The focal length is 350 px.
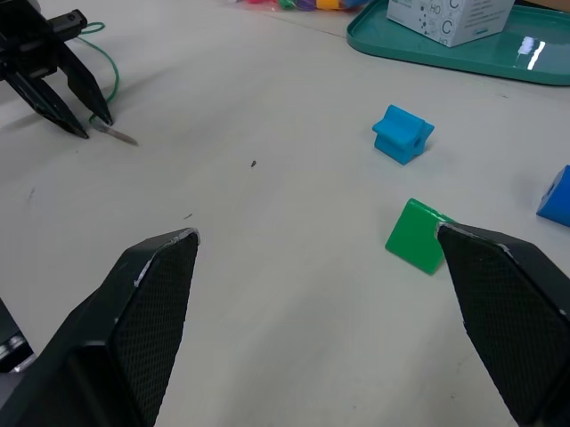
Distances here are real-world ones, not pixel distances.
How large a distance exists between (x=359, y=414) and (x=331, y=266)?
0.236ft

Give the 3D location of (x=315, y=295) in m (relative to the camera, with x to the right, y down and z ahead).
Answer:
(0.015, 0.043, 0.175)

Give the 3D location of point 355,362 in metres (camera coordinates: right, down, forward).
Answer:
(0.030, 0.066, 0.151)

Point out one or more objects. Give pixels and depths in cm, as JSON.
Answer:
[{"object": "green block", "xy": [418, 235], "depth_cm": 17.7}]

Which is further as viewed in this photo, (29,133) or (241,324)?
(29,133)

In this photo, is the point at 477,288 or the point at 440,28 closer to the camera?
the point at 477,288

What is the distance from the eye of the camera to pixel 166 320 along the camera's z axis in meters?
0.08

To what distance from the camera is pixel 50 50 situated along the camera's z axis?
269 mm

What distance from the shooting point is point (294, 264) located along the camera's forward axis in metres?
0.19

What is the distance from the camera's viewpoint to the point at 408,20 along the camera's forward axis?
40.0 cm

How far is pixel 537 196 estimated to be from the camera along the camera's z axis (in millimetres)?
222

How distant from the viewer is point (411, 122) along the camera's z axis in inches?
9.14

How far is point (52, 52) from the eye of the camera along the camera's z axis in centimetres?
27.1

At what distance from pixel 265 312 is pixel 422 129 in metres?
0.16

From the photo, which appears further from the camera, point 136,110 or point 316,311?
point 136,110

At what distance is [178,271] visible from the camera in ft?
0.28

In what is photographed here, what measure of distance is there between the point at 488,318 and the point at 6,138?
1.180 ft
